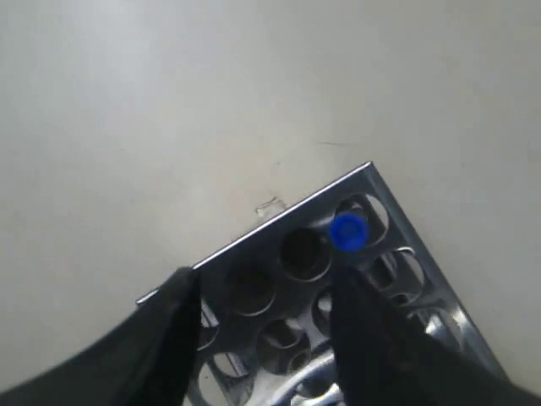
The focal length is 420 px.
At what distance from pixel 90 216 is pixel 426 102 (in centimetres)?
21.4

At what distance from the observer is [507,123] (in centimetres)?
24.9

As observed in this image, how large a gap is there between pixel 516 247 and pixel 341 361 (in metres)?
0.185

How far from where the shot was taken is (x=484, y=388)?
0.064m

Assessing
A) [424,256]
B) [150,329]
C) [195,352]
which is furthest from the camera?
[424,256]

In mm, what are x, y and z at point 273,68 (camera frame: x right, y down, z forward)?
(2, -73, 258)

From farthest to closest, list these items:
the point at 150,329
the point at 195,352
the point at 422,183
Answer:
1. the point at 422,183
2. the point at 195,352
3. the point at 150,329

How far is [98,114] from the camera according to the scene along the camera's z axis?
26.1 centimetres

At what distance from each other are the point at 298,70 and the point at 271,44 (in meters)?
0.024

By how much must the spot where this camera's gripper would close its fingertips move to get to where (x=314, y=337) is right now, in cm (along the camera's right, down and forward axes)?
(1.8, 2.6, 4.0)

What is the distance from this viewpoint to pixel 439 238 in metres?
0.247

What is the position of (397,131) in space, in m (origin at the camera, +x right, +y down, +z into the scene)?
(0.077, -0.033, 0.252)

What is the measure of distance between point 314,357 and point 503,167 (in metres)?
0.167

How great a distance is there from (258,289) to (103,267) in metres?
0.130

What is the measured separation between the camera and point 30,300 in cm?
25.2

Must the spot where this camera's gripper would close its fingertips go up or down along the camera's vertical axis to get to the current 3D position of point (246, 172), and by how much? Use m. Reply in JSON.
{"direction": "up", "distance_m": 0.040}

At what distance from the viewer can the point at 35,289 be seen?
0.827ft

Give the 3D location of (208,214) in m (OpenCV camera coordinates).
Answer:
(-0.037, 0.017, 0.252)

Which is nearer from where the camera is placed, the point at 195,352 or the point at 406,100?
the point at 195,352

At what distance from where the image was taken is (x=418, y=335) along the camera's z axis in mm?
83

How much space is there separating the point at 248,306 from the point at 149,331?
0.085m

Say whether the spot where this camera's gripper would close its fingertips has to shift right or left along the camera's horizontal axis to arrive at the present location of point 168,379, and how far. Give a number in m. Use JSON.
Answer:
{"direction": "left", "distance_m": 0.020}

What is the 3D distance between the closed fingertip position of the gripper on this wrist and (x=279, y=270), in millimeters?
42

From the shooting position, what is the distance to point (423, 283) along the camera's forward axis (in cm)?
16.1

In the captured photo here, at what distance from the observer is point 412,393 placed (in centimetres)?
6.3

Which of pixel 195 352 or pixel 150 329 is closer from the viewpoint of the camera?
pixel 150 329
